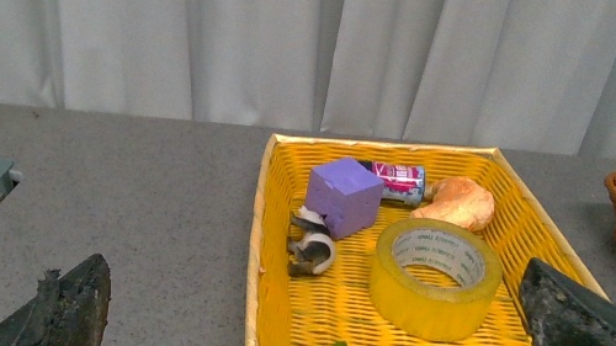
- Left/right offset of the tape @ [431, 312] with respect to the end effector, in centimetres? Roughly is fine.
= right: 13
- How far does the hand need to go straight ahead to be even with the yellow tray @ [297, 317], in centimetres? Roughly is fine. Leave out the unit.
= 24
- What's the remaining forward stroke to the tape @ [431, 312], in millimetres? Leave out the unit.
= 221
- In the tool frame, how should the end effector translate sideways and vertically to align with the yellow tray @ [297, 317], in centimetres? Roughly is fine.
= right: 2, down: 25
